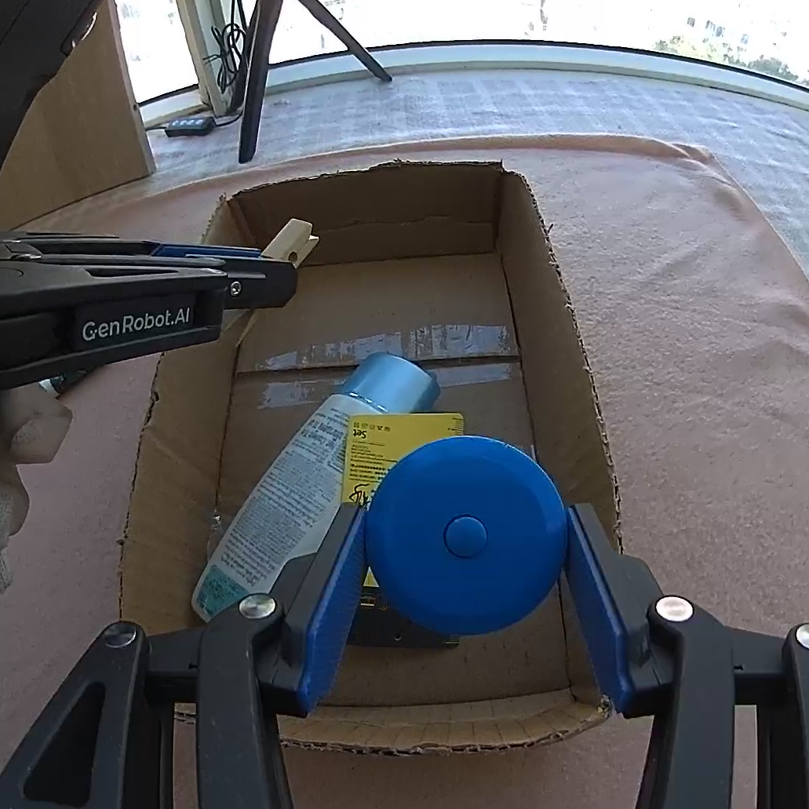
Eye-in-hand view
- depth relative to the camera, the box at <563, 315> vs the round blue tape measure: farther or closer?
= farther
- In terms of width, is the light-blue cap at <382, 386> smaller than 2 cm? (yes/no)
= No
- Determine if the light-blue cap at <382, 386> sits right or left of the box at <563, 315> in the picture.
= left
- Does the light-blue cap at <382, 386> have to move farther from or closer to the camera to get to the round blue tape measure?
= closer
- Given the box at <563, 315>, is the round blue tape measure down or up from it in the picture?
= down
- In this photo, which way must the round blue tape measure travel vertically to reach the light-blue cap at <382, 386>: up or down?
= up
